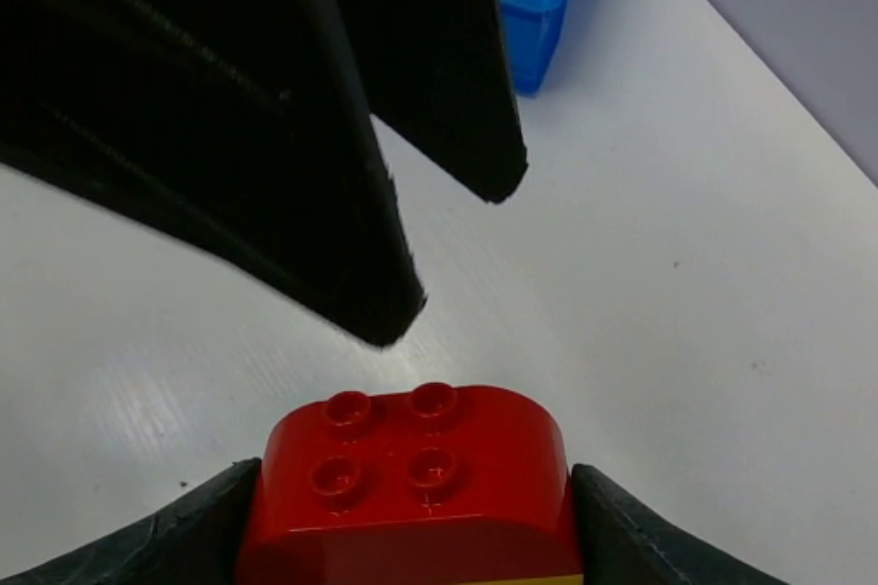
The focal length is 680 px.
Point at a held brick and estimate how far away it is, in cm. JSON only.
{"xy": [414, 501], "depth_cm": 11.0}
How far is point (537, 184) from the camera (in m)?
0.457
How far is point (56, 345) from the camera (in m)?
0.440
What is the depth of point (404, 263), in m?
0.097
